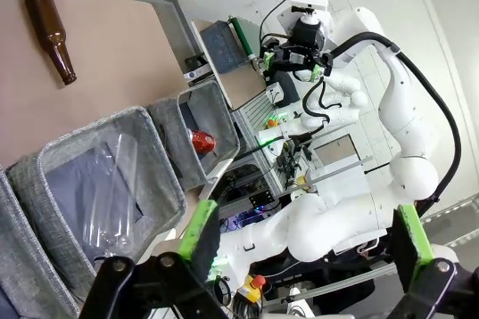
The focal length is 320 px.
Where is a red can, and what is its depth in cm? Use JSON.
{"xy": [204, 142], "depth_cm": 85.1}
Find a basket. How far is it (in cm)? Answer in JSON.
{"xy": [219, 115], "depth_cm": 95.0}
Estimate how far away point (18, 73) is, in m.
0.39
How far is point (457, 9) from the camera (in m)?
2.49
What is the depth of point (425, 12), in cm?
281.1
